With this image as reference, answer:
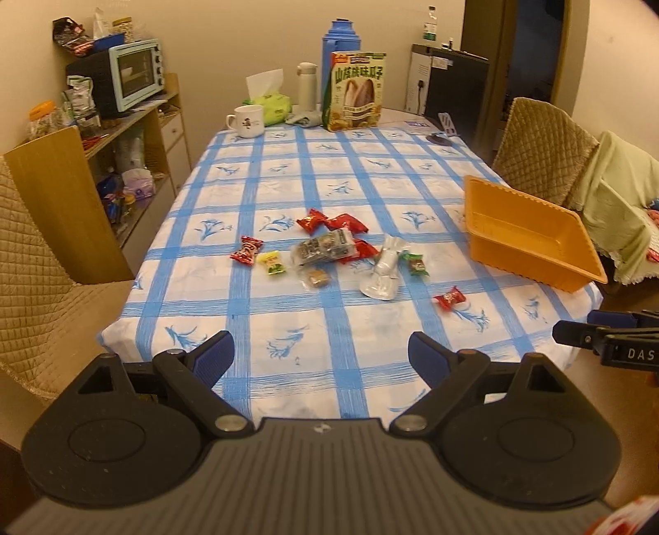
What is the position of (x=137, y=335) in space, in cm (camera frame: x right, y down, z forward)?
(-23.2, 9.5, 33.1)

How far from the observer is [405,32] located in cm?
119.5

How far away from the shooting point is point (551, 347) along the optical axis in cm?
32.4

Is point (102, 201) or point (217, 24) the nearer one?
point (102, 201)

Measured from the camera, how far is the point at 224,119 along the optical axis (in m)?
1.494

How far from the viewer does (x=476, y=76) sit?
108.8 centimetres

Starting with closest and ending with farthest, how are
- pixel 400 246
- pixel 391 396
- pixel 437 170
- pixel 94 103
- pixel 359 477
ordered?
pixel 359 477 < pixel 391 396 < pixel 400 246 < pixel 437 170 < pixel 94 103

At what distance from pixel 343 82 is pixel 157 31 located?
45.54 inches

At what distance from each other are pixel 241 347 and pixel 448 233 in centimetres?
38.3

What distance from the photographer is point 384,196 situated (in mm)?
586

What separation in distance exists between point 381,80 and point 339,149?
0.299m

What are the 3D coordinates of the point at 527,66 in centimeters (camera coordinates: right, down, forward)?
(208.4, -195.4, 211.4)

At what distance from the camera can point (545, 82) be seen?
2.214m

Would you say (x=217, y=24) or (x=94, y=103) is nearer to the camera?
(x=94, y=103)

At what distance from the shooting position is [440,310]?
37.6 centimetres

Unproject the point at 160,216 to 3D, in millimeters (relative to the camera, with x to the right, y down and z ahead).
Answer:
(-734, -200, 1267)

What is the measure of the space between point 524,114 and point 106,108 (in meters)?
1.699

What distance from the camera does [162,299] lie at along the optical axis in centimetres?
37.6

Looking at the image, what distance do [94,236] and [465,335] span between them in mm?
1080

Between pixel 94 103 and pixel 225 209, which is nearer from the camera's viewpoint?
pixel 225 209

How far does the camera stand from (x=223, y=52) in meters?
1.237

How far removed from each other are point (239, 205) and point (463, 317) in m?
0.419

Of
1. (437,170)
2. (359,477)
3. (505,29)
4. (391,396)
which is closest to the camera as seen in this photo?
(359,477)
